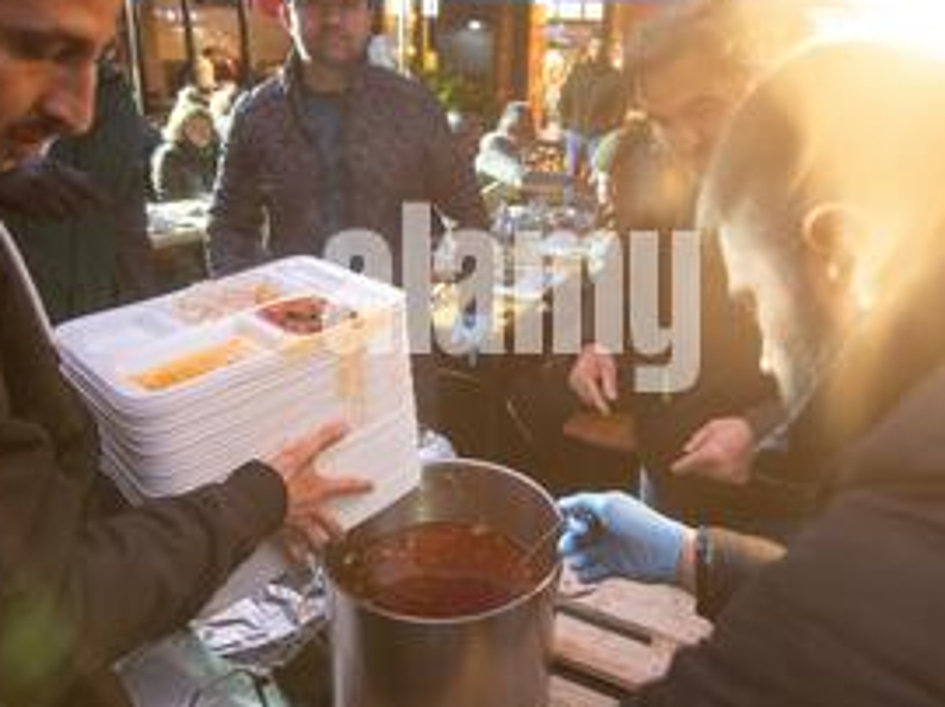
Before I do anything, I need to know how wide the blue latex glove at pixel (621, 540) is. 101 mm.
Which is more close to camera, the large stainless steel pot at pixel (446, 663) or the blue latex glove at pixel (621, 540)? The large stainless steel pot.
